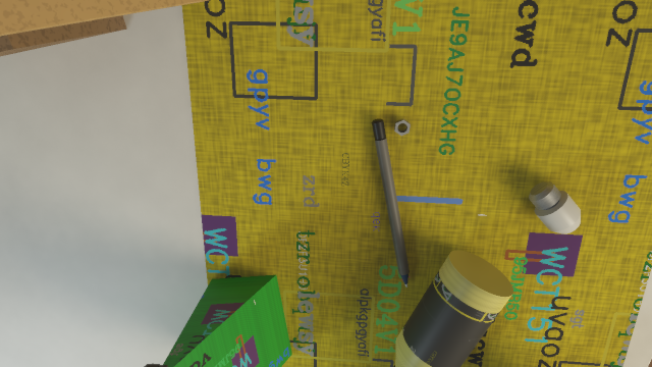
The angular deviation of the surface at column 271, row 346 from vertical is 24°.
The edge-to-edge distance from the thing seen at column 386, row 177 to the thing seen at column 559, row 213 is 3.5 inches.
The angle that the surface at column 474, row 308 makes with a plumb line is 86°.
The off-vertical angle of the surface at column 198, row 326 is 0°.
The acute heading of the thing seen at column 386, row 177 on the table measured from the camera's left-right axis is 78°.
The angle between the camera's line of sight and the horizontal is 68°.
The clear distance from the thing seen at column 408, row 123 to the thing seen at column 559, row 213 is 3.6 inches.
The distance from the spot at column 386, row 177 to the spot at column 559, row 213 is 4.5 inches.
